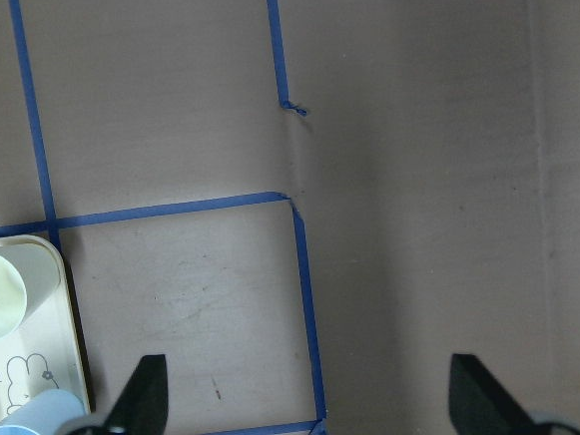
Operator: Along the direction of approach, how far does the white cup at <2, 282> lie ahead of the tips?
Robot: That'd be 29.1 cm.
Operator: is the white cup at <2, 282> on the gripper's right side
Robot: no
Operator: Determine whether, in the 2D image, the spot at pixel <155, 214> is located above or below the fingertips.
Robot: The spot at pixel <155, 214> appears above the fingertips in the 2D image.
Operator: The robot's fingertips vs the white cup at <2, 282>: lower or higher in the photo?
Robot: In the photo, the robot's fingertips appear lower than the white cup at <2, 282>.
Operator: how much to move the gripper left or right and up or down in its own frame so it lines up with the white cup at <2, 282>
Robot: It's 28.7 cm left and 6.1 cm down.
